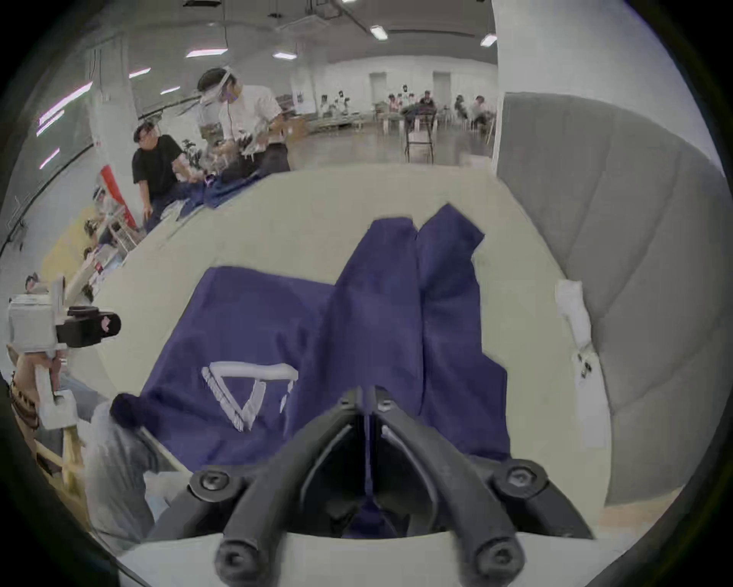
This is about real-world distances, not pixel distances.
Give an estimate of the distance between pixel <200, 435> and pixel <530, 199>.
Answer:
36.0 in
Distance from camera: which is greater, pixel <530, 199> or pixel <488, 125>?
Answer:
pixel <488, 125>
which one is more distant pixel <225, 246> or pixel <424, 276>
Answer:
pixel <225, 246>
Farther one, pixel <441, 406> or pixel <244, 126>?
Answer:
pixel <244, 126>
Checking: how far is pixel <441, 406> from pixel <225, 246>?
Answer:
25.3 in
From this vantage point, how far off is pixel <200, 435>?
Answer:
8.3 in
